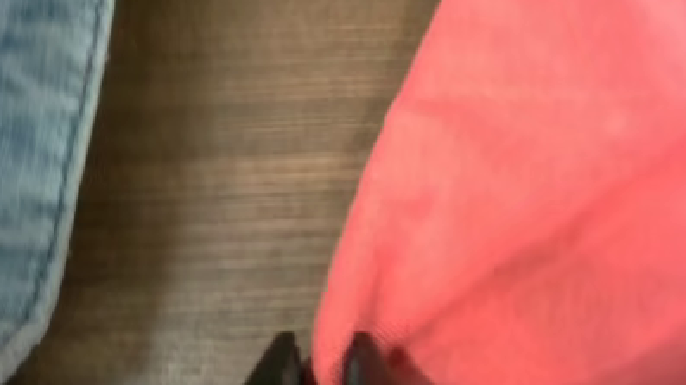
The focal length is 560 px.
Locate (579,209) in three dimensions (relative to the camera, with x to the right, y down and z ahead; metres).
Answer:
(0.051, 0.004, 0.122)

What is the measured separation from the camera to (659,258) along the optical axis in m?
0.121

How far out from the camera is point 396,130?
0.124 metres

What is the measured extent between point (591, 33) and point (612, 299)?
62mm

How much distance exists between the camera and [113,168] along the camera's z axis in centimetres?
12.3

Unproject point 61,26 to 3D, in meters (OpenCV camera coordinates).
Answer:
(-0.054, -0.032, 0.105)

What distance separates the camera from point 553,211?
0.399 ft

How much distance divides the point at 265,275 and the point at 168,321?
2.1cm

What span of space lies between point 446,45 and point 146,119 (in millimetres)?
72

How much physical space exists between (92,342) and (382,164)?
0.069m

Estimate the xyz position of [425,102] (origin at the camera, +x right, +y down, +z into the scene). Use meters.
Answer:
(0.019, -0.020, 0.126)

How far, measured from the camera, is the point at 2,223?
92 millimetres

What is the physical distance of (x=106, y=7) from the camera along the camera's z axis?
0.109m

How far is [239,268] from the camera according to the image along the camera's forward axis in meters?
0.117

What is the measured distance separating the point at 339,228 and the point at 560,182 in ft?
0.162

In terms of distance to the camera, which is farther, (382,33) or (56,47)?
(382,33)

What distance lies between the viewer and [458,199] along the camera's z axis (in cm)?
12.0

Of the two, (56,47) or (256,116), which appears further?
(256,116)

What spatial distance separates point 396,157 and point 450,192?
14 mm

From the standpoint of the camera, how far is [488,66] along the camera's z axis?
13.0cm
